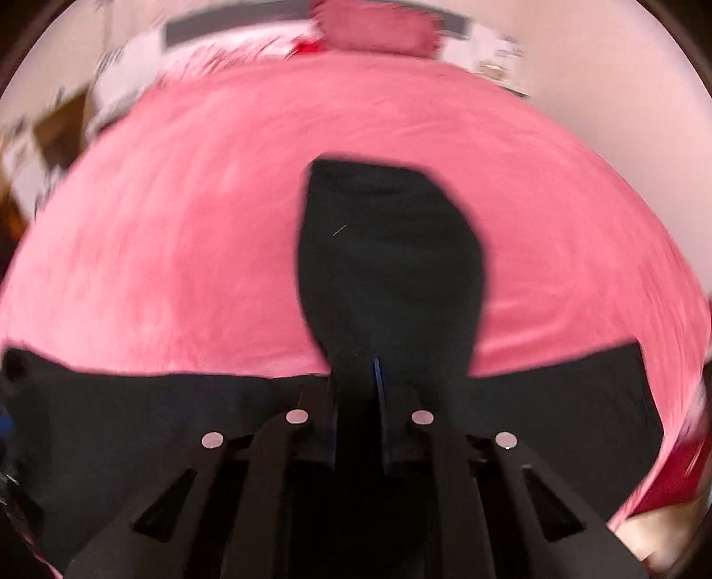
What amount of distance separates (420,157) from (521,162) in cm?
19.7

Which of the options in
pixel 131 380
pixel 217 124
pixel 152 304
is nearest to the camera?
pixel 131 380

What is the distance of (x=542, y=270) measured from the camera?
215mm

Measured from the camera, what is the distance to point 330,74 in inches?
21.81

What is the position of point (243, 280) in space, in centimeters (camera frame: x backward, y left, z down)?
(-18.7, 8.1, -1.3)

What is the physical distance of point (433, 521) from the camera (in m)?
0.04

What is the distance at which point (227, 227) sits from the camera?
0.21 m

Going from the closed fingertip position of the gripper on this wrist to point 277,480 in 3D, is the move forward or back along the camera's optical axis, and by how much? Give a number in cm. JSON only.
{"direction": "back", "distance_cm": 7.5}

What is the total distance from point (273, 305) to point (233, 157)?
21.4cm

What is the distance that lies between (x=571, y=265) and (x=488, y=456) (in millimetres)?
267

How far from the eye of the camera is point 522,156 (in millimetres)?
353

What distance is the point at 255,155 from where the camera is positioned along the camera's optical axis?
0.27 meters

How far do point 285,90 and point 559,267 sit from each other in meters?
0.58

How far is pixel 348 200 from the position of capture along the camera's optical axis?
22.4 cm

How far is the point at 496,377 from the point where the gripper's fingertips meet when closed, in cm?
9.7

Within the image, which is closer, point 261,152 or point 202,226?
point 202,226

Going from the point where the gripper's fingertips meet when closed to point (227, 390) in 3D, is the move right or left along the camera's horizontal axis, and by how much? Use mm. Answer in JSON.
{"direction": "left", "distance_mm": 73}

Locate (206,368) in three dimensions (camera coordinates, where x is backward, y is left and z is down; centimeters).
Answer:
(-15.5, 9.7, 4.5)

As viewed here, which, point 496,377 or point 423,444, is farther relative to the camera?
point 496,377

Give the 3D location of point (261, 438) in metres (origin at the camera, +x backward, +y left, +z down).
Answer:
(-0.069, 0.027, 0.041)

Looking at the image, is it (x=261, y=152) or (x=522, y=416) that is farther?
(x=261, y=152)

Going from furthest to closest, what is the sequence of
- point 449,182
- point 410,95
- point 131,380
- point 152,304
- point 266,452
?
1. point 410,95
2. point 449,182
3. point 152,304
4. point 131,380
5. point 266,452

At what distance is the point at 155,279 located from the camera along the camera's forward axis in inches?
7.08

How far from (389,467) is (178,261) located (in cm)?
21.2

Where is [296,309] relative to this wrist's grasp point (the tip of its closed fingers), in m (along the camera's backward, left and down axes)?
(-0.049, 0.040, -0.030)

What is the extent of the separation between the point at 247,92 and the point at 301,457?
667 millimetres

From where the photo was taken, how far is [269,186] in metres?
0.24
